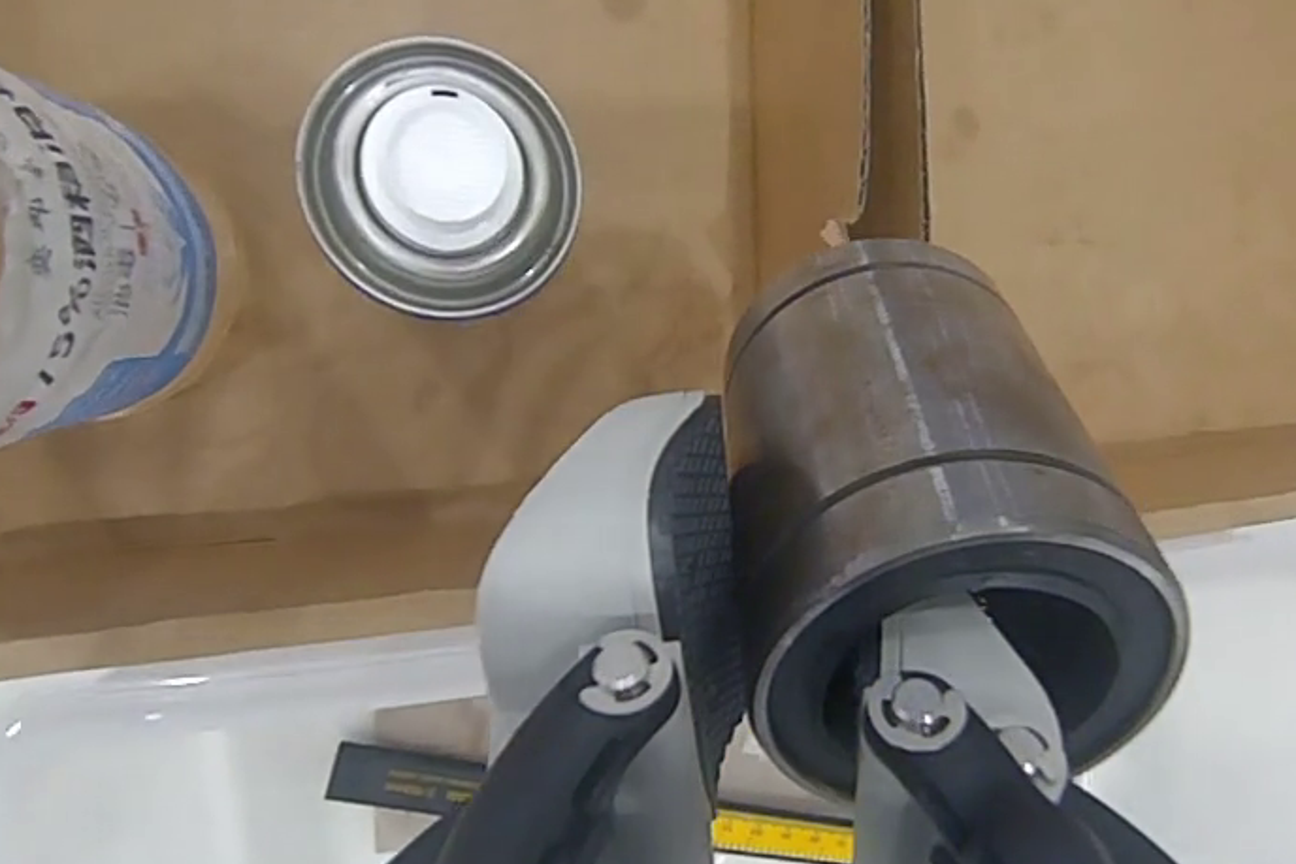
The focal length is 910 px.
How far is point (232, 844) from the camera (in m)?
0.238
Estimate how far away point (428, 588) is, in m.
0.184
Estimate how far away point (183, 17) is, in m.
0.203
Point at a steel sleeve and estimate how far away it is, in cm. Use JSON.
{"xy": [931, 496], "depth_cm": 10.4}
